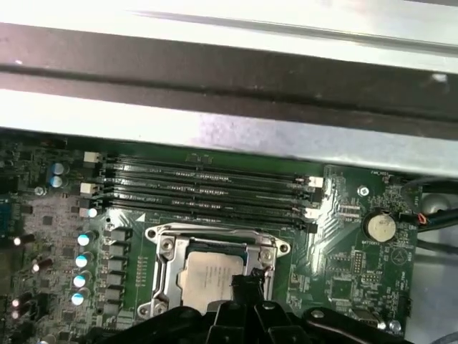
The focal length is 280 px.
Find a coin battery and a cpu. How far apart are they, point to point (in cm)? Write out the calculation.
Coin battery: at (379, 226), depth: about 19.8 cm
Cpu: at (206, 275), depth: about 19.5 cm
Difference in the image plane: about 12.6 cm
Depth difference = 19.8 - 19.5 = 0.3 cm
Distance = sqrt(difference in the image plane^2 + depth difference^2) = sqrt(12.6^2 + 0.3^2) = 12.6 cm
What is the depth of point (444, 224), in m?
0.213
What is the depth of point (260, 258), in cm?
19.7
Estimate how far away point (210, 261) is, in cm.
19.5
